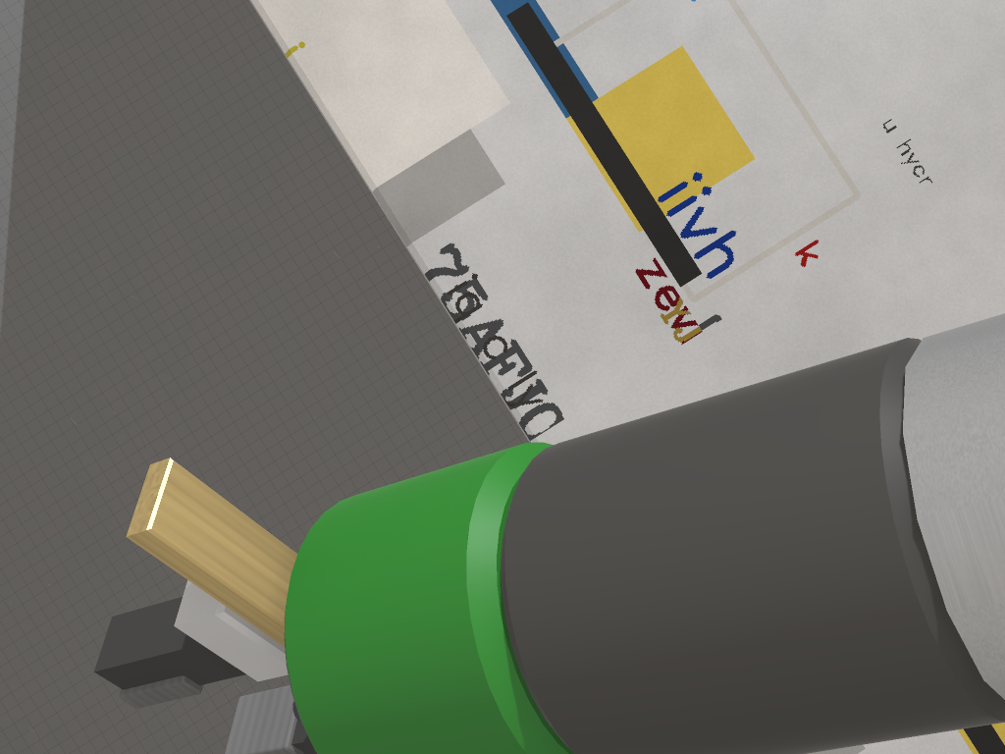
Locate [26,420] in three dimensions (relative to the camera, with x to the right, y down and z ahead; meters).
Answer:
(-0.432, 0.040, 1.408)

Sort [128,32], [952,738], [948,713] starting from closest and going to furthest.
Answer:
[948,713] < [952,738] < [128,32]

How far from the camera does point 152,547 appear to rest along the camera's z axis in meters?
0.262

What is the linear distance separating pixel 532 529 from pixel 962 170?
297 mm

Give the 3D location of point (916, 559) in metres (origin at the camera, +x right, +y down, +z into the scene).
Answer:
(0.057, 0.025, 0.213)

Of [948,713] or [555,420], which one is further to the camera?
[555,420]

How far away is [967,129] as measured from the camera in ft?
1.628

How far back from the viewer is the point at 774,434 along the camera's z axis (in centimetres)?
23.1

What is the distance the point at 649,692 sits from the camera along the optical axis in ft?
0.781

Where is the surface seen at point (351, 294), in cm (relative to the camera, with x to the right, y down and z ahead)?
(-13.7, -7.5, 141.3)

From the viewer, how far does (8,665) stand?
55.03 inches

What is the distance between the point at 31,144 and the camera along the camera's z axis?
141.9cm

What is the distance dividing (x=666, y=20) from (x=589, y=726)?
306 millimetres

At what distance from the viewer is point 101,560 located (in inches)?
55.20

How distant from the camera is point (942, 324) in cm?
49.3

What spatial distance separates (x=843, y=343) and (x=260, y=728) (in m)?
0.245

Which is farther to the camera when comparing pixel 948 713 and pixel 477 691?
pixel 477 691

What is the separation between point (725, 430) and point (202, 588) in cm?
9.7

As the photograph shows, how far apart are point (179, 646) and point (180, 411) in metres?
1.137

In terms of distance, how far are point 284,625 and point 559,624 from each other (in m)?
0.060

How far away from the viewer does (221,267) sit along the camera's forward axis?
1.414 meters

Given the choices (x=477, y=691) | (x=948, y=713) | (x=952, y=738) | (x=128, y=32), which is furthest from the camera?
(x=128, y=32)

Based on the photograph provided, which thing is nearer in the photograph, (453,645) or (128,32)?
(453,645)
